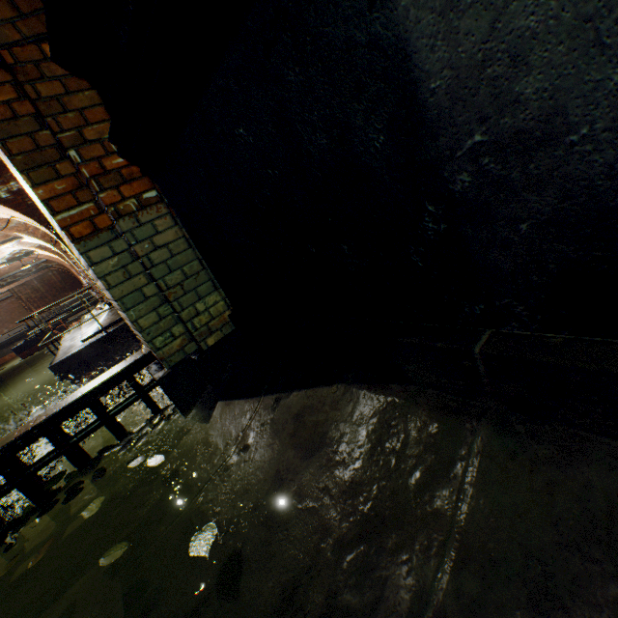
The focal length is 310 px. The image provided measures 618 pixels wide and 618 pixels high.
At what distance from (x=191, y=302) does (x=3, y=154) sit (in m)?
1.48

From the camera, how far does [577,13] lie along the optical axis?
517 millimetres

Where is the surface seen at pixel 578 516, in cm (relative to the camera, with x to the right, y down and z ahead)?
(64, 49, 73)

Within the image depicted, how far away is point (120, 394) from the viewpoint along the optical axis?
12.6ft

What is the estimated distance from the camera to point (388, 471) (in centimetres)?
112

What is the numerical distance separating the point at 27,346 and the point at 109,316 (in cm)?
2406

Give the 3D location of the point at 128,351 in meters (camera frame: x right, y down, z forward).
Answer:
(-5.26, 1.23, 9.02)

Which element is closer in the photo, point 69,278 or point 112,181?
point 112,181

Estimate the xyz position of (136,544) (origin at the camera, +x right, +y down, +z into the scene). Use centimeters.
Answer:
(-92, 125, 164)

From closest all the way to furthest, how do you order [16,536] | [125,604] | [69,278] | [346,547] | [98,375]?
1. [346,547]
2. [125,604]
3. [16,536]
4. [98,375]
5. [69,278]

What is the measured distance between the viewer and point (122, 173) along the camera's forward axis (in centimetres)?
209

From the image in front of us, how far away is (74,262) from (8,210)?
230 inches

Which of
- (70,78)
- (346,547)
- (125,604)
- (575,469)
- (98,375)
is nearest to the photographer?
(575,469)

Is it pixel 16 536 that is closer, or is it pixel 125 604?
pixel 125 604

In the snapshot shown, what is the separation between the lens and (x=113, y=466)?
8.00ft

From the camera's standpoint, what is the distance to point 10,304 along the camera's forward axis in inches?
1361

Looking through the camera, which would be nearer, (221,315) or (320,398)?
(320,398)

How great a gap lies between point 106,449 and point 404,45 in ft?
9.93

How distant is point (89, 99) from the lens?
77.6 inches

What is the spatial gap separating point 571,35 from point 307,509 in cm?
155

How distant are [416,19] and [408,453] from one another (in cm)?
122

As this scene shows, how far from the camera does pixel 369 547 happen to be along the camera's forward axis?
1026 millimetres

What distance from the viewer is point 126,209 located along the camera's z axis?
211 cm
